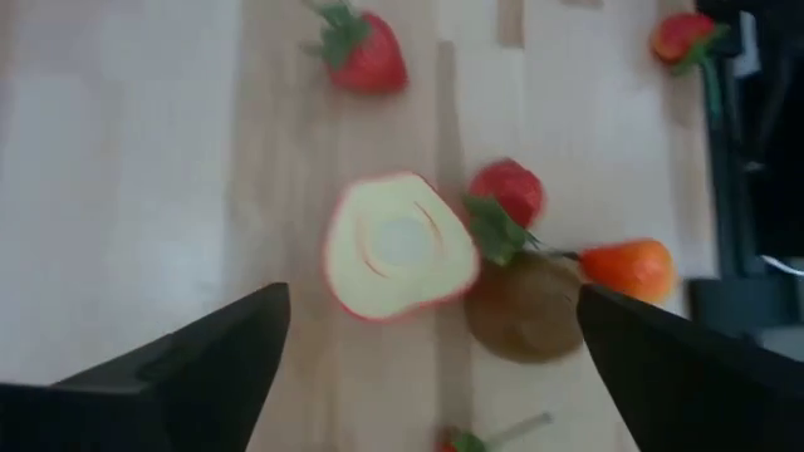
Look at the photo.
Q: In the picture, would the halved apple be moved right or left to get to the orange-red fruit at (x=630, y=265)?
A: right
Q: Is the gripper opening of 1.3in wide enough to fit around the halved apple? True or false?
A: False.
